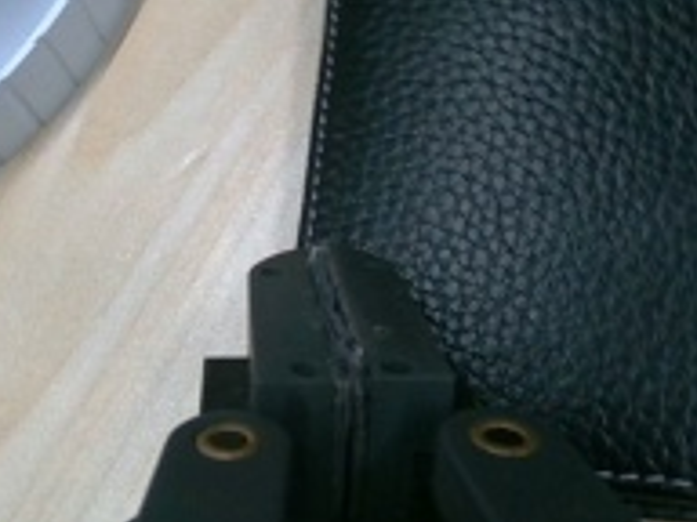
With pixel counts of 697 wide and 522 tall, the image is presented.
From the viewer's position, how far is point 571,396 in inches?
3.61

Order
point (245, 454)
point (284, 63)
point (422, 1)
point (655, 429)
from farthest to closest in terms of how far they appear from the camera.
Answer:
point (284, 63)
point (422, 1)
point (655, 429)
point (245, 454)

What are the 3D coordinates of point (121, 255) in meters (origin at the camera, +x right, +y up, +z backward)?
(-0.039, 0.001, -0.130)

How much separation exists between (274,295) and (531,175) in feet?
0.113

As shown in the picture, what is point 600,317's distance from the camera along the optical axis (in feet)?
0.306

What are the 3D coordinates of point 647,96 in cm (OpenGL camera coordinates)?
(3.5, 2.0, -9.8)

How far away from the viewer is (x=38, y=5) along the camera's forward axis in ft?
0.433

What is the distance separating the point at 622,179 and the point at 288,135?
5.8 centimetres

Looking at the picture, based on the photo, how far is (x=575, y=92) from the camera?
0.100 meters

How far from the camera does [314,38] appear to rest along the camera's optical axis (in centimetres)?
14.1

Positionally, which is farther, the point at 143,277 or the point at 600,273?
the point at 143,277

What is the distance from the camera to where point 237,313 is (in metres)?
0.125

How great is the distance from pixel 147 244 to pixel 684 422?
83mm

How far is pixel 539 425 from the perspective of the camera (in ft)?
0.244

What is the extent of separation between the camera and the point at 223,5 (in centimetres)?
14.5

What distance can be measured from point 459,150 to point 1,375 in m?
0.082

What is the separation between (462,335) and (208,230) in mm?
52

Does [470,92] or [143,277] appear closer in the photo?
[470,92]

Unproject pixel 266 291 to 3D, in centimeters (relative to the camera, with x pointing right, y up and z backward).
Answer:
(-1.0, -0.4, -9.1)

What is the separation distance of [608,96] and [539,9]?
0.047ft

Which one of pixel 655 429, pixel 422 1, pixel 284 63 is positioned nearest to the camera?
pixel 655 429

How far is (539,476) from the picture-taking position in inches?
2.65

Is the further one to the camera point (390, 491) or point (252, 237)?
point (252, 237)
